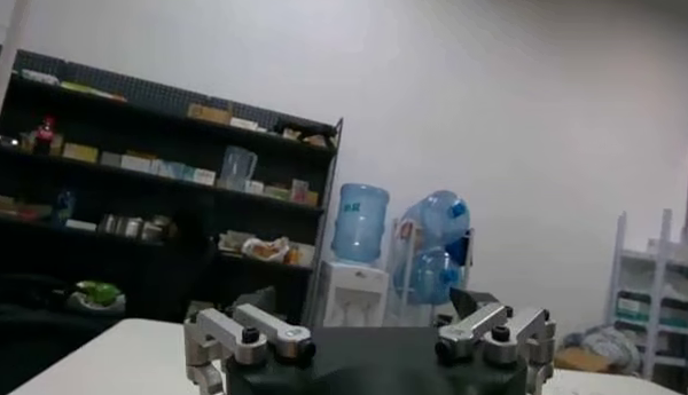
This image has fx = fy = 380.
Input: How far is the surface at (268,166) from me, looking through this camera, in metres? Roughly is fine. Leave out the unit.
Output: 2.1
Input: How far is the surface at (358,171) from me, looking through this camera, in metres? Roughly is fine. Leave out the unit.
Output: 2.3
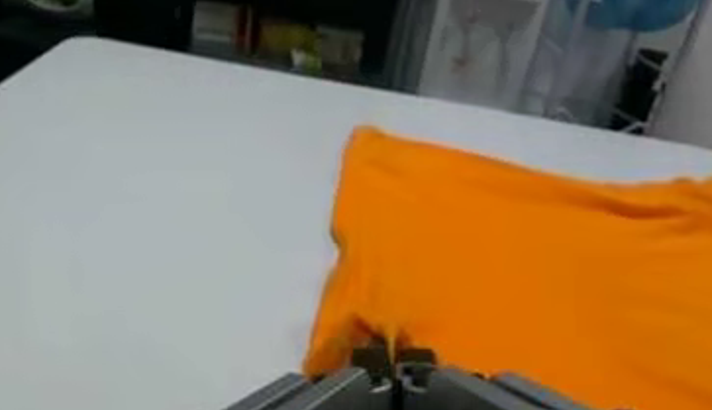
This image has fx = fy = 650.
Input: How far is the surface at (556,73) from me, looking through this camera, in metres? Roughly is fine. Leave out the unit.
Output: 2.2
Input: How far is the surface at (85,101) from me, looking through this camera, in metres? Roughly is fine. Leave out the unit.
Output: 0.5
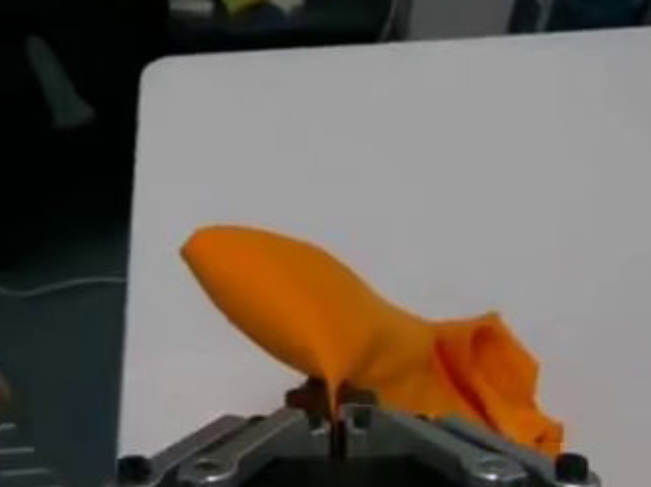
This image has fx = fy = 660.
Input: How far is the surface at (420,210) from me, looking through this camera, in metres? Roughly is fine. Leave out the unit.
Output: 0.5
Input: How far is the surface at (464,11) from me, looking through this camera, in metres? Roughly is fine. Leave out the unit.
Output: 1.8
